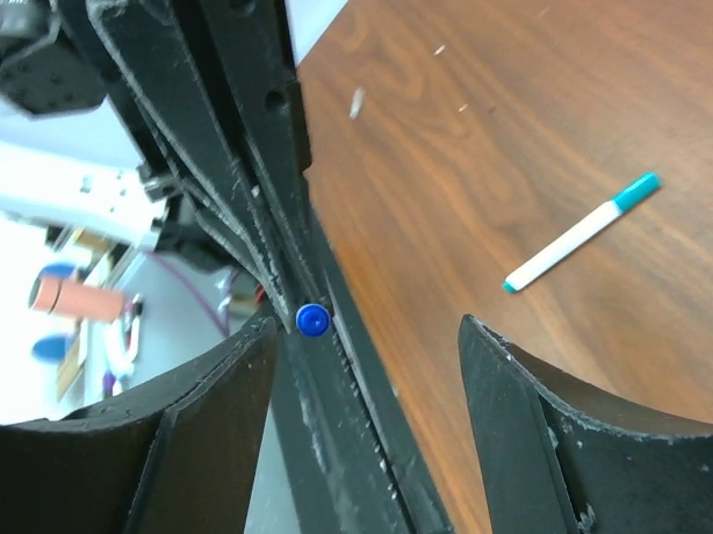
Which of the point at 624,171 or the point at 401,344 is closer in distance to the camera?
the point at 624,171

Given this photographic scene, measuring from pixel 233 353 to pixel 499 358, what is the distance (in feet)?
0.200

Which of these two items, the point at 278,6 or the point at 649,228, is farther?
the point at 649,228

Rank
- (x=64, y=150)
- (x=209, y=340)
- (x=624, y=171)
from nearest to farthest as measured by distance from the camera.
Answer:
(x=624, y=171) < (x=209, y=340) < (x=64, y=150)

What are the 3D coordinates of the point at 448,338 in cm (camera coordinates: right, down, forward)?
(7.5, 5.8, 37.0)

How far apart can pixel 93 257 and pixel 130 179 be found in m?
2.522

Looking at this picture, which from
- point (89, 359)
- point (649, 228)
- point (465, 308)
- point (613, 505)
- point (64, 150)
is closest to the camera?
point (613, 505)

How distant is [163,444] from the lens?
2.66 inches

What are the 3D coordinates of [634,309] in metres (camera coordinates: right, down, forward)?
(0.176, 0.027, 0.282)

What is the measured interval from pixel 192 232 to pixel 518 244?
0.297 metres

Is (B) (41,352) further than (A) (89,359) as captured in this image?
Yes

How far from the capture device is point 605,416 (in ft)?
0.215

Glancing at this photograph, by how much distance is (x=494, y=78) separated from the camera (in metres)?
0.410

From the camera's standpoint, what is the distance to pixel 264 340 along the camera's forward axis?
0.127 meters

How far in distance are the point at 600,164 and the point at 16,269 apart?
2937mm

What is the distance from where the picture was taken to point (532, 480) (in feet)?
0.256

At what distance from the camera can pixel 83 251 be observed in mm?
2697

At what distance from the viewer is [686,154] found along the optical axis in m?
0.285

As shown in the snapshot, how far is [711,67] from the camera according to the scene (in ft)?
0.947

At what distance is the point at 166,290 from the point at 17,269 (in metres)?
2.306

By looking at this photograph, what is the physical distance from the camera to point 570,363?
299 millimetres

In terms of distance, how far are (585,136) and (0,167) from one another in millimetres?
467

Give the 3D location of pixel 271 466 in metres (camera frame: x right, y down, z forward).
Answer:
(-0.086, 0.202, 0.462)
